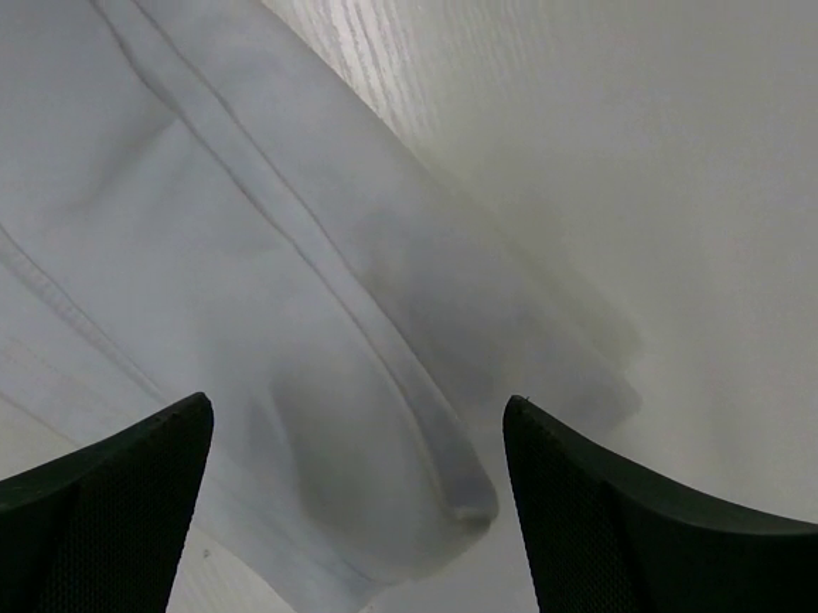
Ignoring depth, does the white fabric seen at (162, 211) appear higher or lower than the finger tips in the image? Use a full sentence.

In the image, the white fabric seen at (162, 211) appears higher than the finger tips.

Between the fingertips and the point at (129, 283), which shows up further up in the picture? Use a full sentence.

In the picture, the point at (129, 283) appears further up.

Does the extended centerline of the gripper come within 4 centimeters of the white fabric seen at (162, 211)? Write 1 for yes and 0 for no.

0

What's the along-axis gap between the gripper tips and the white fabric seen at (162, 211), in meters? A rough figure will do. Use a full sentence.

The axial distance from the jaws to the white fabric seen at (162, 211) is 0.07 meters.

